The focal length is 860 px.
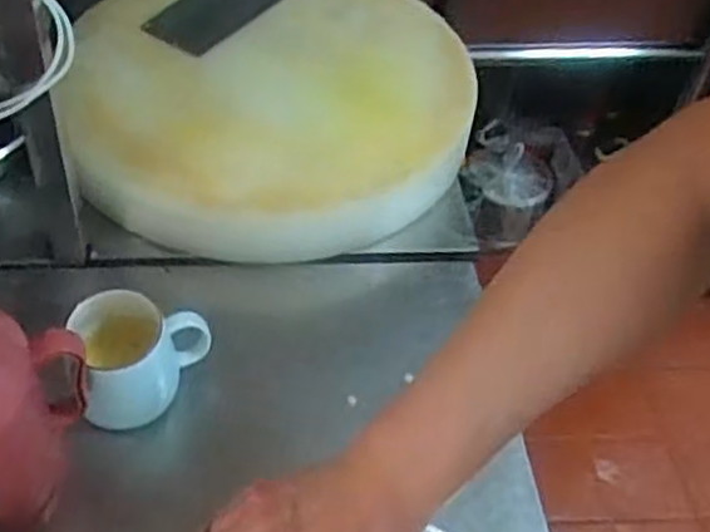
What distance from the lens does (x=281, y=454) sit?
2.458 feet

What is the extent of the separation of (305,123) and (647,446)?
3.618ft

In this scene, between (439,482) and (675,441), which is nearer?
(439,482)

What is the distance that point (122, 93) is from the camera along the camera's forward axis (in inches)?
33.59

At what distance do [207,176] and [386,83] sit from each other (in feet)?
0.85

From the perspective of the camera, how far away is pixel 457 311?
81.8 cm

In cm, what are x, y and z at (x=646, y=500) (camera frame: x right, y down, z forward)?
(52.0, 41.9, 167.6)

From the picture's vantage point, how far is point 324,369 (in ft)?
2.60

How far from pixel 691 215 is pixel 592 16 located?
1.18m

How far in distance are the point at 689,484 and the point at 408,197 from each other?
1.12 m

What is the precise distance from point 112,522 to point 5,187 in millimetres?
380

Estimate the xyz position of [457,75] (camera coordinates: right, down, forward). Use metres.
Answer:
(0.113, -0.213, 0.971)

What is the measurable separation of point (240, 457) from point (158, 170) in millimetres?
279

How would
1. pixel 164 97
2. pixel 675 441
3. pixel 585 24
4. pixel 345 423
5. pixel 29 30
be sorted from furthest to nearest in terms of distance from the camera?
1. pixel 675 441
2. pixel 585 24
3. pixel 164 97
4. pixel 345 423
5. pixel 29 30

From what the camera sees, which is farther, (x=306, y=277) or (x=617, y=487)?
(x=617, y=487)

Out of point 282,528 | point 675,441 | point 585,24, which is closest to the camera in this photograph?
point 282,528

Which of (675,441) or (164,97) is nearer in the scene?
(164,97)

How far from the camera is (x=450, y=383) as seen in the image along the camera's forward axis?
1.578ft

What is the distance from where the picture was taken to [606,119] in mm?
1819

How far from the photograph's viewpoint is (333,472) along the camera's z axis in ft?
1.58

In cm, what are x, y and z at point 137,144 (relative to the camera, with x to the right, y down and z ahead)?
(-21.3, -11.8, 81.7)

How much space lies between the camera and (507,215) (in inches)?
74.65

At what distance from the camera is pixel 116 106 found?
83.9 cm
